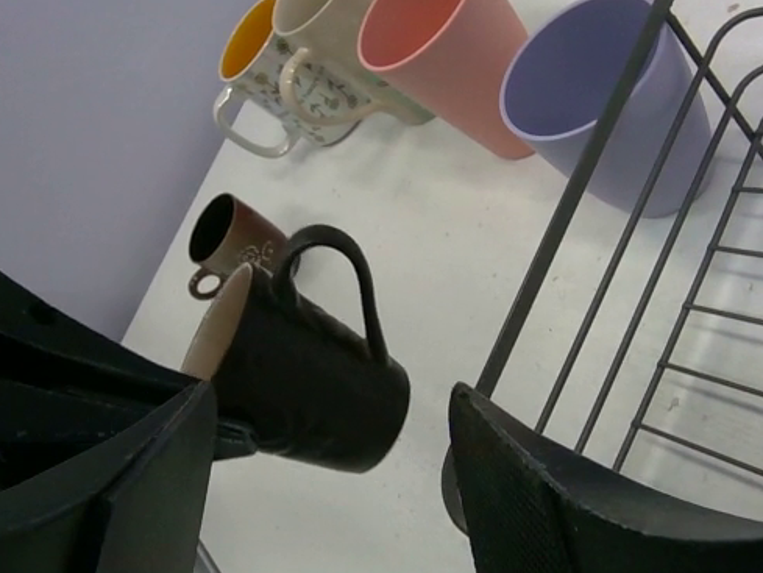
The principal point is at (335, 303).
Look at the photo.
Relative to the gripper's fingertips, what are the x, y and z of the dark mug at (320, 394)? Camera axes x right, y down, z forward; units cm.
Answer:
(-0.4, 1.4, 6.9)
